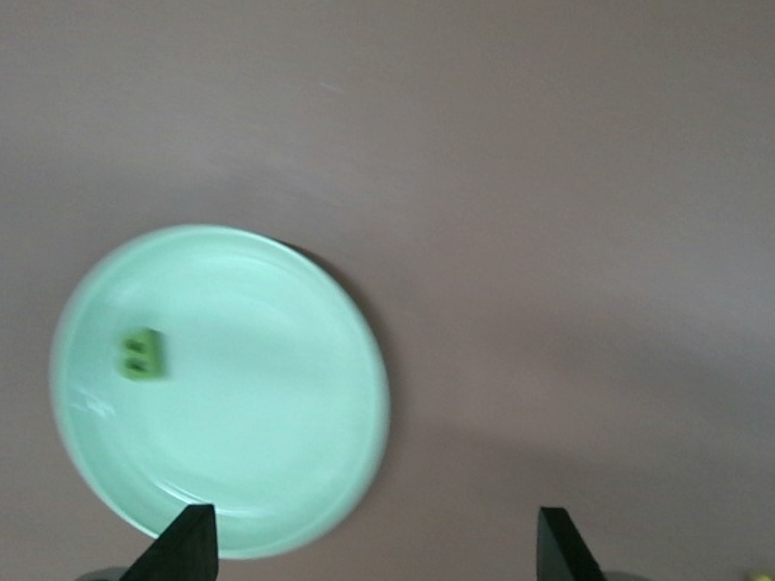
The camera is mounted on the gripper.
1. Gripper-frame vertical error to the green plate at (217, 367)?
2.4cm up.
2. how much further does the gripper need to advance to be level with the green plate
17.7cm.
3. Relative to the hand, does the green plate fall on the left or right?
Left.
